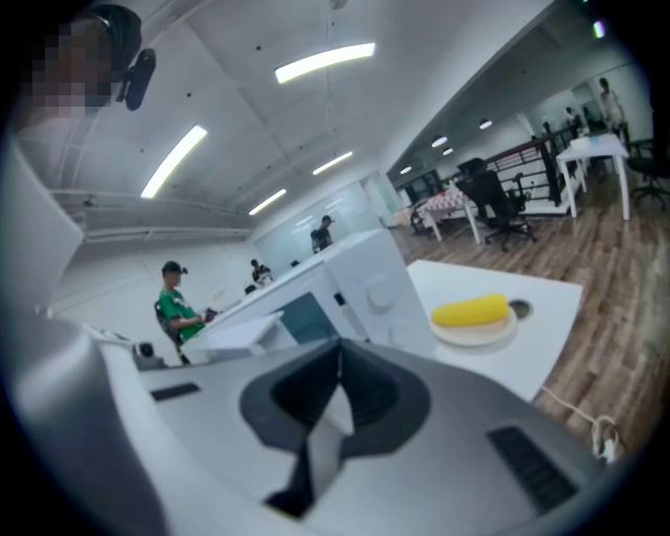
**Question:** how far past the microwave seen at (361, 277) is the point at (309, 187), depth-wise
**Answer:** 4.77 meters.

**Question:** How far is the point at (320, 191) from where the picture was taken?
**Answer:** 5.00 meters.

**Question:** Roughly how far is the microwave seen at (361, 277) from the point at (483, 270) in the actual scene?
**Answer:** 0.41 meters.

**Question:** ok so the point at (440, 204) and the point at (483, 270), which one is further away from the camera in this shot
**Answer:** The point at (440, 204).

**Question:** Depth estimate for the point at (224, 249), please.
**Answer:** 3.95 meters.

**Question:** depth check: the point at (228, 216) vs the point at (443, 236), which is farther
**Answer:** The point at (228, 216).

**Question:** What's the distance between the point at (309, 187) and the point at (443, 236)?
**Answer:** 4.28 meters.

